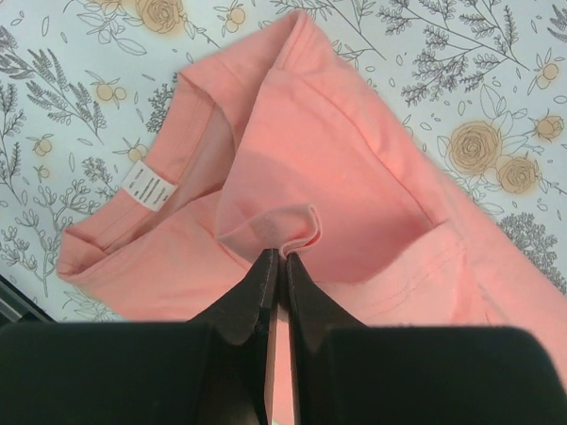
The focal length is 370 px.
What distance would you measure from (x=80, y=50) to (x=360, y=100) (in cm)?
19.4

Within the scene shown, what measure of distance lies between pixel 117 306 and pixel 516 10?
35.8 cm

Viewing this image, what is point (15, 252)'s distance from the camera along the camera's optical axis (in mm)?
285

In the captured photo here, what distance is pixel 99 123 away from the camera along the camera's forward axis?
0.865 ft

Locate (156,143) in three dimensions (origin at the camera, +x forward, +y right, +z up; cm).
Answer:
(26.5, -9.1, 4.9)

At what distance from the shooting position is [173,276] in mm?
288

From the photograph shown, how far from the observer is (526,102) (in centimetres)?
26.2

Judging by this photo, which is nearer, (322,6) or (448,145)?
(322,6)

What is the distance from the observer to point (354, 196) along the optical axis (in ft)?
0.80

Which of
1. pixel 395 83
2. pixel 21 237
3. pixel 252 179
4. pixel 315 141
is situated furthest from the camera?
pixel 21 237

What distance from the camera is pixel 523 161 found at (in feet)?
0.89

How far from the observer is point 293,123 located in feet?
0.76

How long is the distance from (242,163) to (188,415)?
19.4 cm

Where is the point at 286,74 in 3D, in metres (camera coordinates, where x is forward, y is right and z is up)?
(0.233, 0.002, 0.087)

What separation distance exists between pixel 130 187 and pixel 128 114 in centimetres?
5.2

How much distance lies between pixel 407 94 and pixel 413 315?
0.496 ft

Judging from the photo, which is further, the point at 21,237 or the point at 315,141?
the point at 21,237

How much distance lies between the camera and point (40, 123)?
263 millimetres

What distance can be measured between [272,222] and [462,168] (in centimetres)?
18.6

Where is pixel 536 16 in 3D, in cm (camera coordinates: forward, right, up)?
(24.9, 17.1, 13.3)

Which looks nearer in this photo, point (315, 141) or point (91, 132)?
point (315, 141)

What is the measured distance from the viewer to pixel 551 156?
0.27 m

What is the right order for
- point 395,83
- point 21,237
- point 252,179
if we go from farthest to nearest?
point 21,237 > point 395,83 > point 252,179
